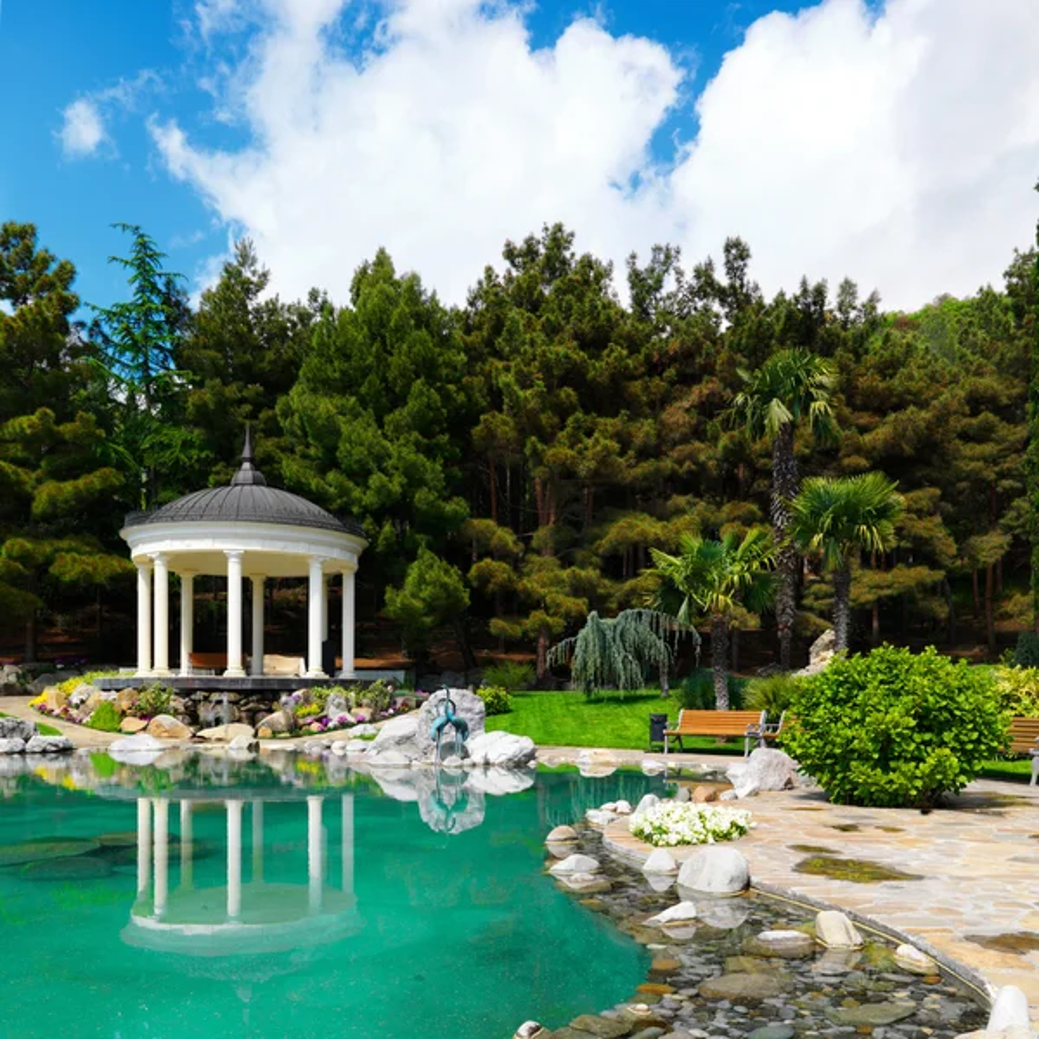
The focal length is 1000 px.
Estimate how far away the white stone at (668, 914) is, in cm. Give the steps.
Endpoints: (644, 923), (695, 906)
True size ≈ 39.7 cm
Size in pixels = √((695 - 644)² + (923 - 906)²) = 54 px
Depth = focal length · true size / size in pixels = 1000 · 39.7 / 54 = 735.2 cm
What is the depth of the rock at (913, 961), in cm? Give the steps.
Endpoints: (894, 951), (938, 971)
True size ≈ 29.9 cm
Size in pixels = √((938 - 894)² + (971 - 951)²) = 48 px
Depth = focal length · true size / size in pixels = 1000 · 29.9 / 48 = 622.9 cm
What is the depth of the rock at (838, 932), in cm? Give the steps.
Endpoints: (815, 934), (860, 934)
True size ≈ 30.5 cm
Size in pixels = 860 - 815 = 45 px
Depth = focal length · true size / size in pixels = 1000 · 30.5 / 45 = 677.8 cm
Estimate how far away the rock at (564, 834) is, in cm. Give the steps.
Endpoints: (545, 839), (578, 837)
True size ≈ 36.4 cm
Size in pixels = √((578 - 545)² + (839 - 837)²) = 33 px
Depth = focal length · true size / size in pixels = 1000 · 36.4 / 33 = 1103.0 cm
